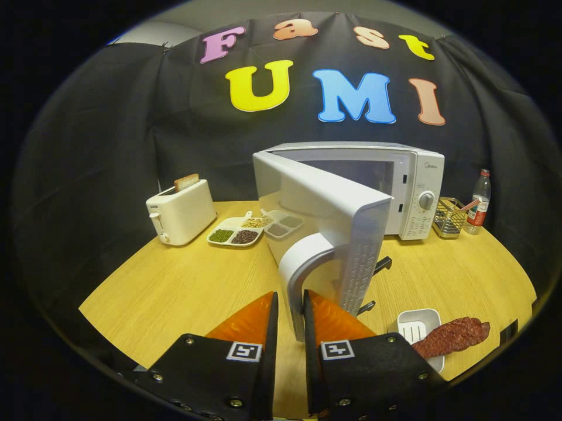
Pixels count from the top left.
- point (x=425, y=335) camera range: 148 mm
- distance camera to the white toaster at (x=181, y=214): 490 mm
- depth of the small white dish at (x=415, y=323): 176 mm
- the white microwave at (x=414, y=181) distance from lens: 318 mm
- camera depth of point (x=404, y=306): 222 mm
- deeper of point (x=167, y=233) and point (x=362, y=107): Point (x=362, y=107)
